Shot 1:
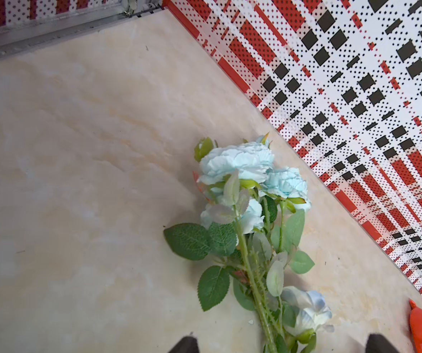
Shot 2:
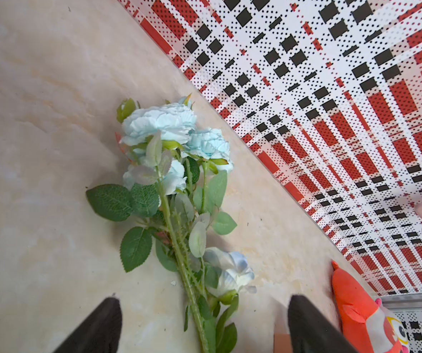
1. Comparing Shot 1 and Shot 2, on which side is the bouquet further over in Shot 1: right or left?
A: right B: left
A
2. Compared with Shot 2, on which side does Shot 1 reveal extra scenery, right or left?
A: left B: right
A
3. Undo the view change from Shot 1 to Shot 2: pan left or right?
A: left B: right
A
